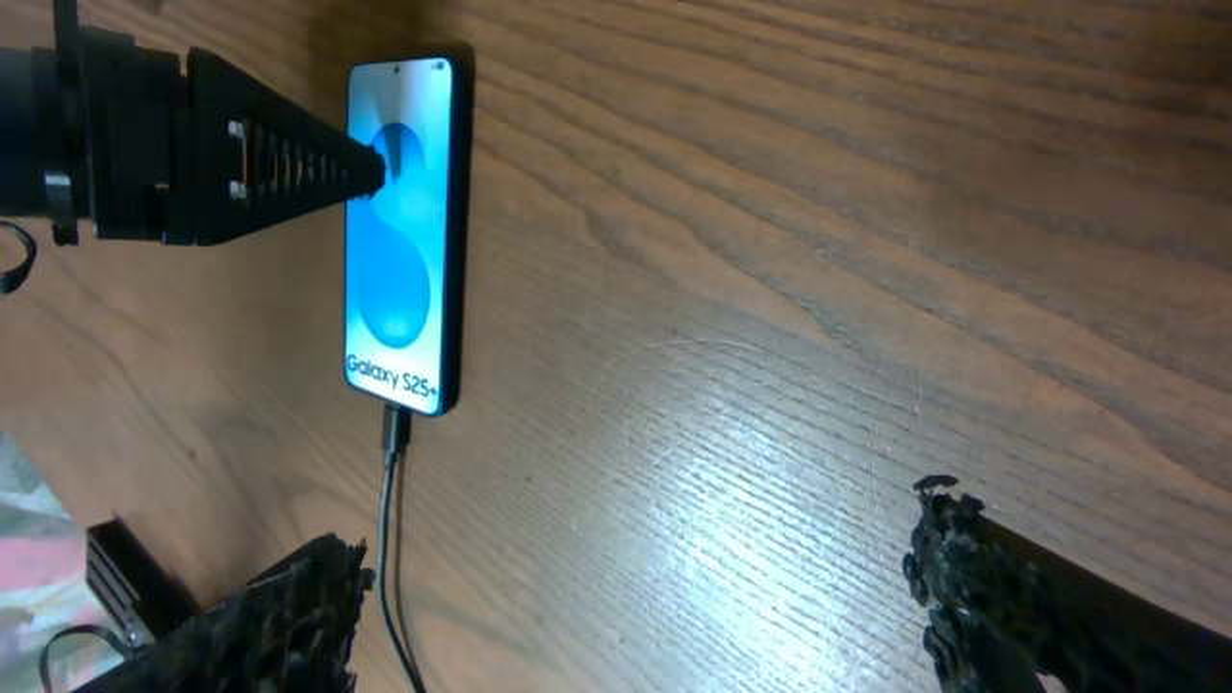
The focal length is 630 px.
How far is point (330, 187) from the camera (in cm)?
25.7
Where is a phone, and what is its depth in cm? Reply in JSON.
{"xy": [412, 93], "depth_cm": 26.5}
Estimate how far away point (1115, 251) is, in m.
0.15
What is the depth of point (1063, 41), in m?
0.15
